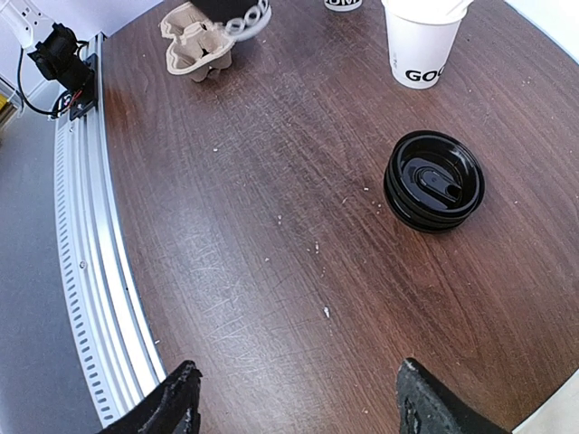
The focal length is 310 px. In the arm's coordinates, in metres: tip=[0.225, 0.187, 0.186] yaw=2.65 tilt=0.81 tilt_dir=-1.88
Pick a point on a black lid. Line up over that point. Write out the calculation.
Black lid: pixel (432, 180)
Going straight down, the gripper lands at: (336, 348)
Error right in the image ≈ 0.097 m
Error up in the image ≈ 0.138 m
Image right, in the arm's axes = (cos(yaw), sin(yaw)) = (cos(2.65), sin(2.65)) = (-0.882, 0.472)
Image up, in the arm's axes = (-sin(yaw), cos(yaw)) = (-0.472, -0.882)
Move = error right · image right + error up · image up = 0.097 · (-0.882, 0.472) + 0.138 · (-0.472, -0.882) = (-0.151, -0.076) m
Target = tip + move = (0.225, 0.187) + (-0.151, -0.076) = (0.074, 0.111) m
Distance to move = √((-0.151)² + (-0.076)²) = 0.169 m
Already lined up (within 0.02 m)? 0.169 ≥ 0.02, so no
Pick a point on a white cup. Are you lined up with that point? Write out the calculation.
White cup: pixel (421, 40)
Going straight down, the gripper lands at: (336, 348)
Error right in the image ≈ 0.111 m
Error up in the image ≈ 0.267 m
Image right, in the arm's axes = (cos(yaw), sin(yaw)) = (cos(2.65), sin(2.65)) = (-0.882, 0.472)
Image up, in the arm's axes = (-sin(yaw), cos(yaw)) = (-0.472, -0.882)
Move = error right · image right + error up · image up = 0.111 · (-0.882, 0.472) + 0.267 · (-0.472, -0.882) = (-0.224, -0.183) m
Target = tip + move = (0.225, 0.187) + (-0.224, -0.183) = (0.001, 0.004) m
Distance to move = √((-0.224)² + (-0.183)²) = 0.289 m
Lined up (within 0.02 m)? 0.289 ≥ 0.02, so no
